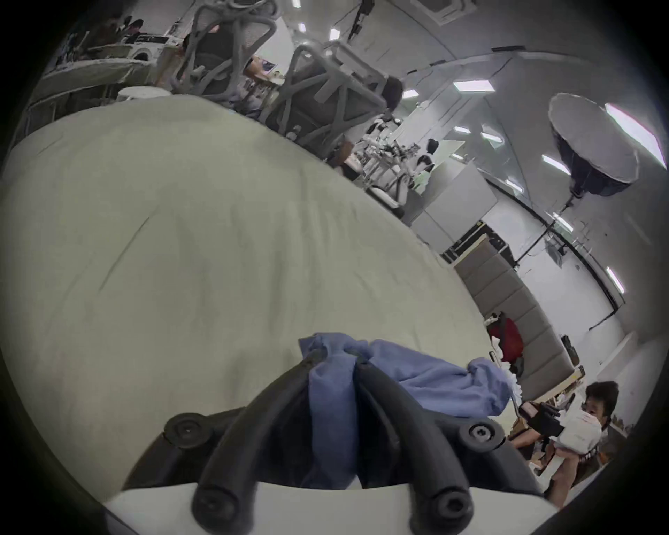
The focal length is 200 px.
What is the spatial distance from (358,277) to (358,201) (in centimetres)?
47.1

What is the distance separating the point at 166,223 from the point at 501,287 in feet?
4.826

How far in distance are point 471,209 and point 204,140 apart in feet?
12.390

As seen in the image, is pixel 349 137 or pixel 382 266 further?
pixel 349 137

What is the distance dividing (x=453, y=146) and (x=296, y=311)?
13.637ft

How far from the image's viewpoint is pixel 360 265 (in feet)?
1.208

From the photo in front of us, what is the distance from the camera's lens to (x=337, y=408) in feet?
0.238

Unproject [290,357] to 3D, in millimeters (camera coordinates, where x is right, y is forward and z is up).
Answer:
(-41, 165, -81)

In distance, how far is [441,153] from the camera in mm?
3005

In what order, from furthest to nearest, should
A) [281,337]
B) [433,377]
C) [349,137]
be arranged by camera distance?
[349,137]
[433,377]
[281,337]

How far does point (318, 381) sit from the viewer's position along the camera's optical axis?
79mm

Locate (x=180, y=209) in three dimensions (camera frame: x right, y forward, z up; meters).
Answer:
(-0.181, 0.180, 0.068)

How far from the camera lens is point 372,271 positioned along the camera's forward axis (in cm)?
38.4

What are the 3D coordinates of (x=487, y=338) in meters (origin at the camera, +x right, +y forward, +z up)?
(0.776, 0.774, -0.356)

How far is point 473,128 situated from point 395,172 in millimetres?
5367

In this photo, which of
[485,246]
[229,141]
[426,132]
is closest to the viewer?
[229,141]

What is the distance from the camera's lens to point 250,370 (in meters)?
0.134

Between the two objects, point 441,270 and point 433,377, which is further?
point 441,270

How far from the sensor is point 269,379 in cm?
13.9

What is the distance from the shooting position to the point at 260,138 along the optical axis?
0.545 meters

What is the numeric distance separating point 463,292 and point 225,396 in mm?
1230

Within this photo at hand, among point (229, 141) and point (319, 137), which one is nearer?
point (229, 141)

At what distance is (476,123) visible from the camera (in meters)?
4.475
